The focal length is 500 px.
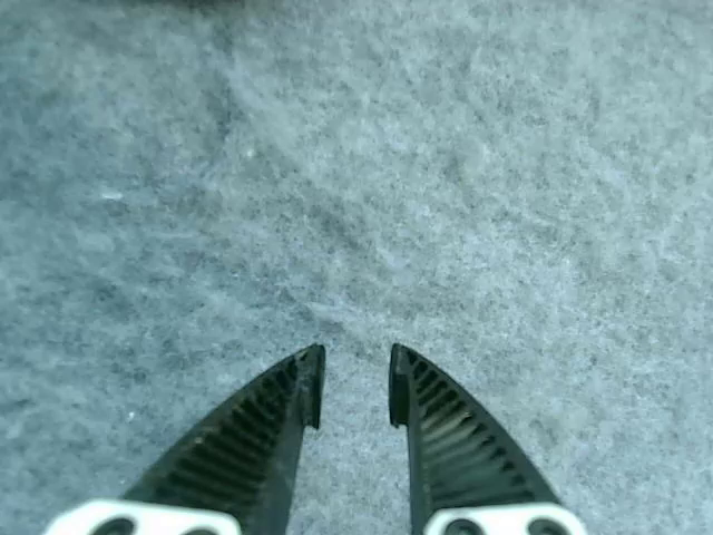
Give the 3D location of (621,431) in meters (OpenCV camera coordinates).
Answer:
(0.081, 0.053, 0.163)

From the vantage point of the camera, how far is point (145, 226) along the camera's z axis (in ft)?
0.431

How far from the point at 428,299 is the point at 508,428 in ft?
0.152

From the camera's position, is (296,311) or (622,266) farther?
(622,266)

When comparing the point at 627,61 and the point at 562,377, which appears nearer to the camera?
the point at 562,377

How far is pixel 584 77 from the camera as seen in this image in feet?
0.598

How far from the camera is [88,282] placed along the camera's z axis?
0.126 m

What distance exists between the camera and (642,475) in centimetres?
16.2

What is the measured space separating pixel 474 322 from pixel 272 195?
2.80 inches

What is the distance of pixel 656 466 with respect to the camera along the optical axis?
164 mm

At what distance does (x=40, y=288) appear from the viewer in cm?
12.3

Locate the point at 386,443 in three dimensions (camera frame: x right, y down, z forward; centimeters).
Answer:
(0.5, 4.9, 14.1)

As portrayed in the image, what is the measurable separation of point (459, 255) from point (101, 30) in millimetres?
118

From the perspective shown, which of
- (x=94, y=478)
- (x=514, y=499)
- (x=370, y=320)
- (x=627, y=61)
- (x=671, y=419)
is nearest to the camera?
(x=514, y=499)

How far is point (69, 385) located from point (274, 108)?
0.296 ft

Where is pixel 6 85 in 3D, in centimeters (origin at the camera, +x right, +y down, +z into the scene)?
(-9.2, -4.6, 12.6)

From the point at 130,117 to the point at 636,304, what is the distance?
168 mm

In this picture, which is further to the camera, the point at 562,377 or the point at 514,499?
the point at 562,377

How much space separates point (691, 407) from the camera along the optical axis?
0.172 metres

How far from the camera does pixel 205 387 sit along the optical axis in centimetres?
12.9

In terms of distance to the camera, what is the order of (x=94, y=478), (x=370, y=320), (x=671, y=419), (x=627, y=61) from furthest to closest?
(x=627, y=61) > (x=671, y=419) > (x=370, y=320) > (x=94, y=478)

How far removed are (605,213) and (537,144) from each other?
34 millimetres

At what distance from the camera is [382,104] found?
0.513ft
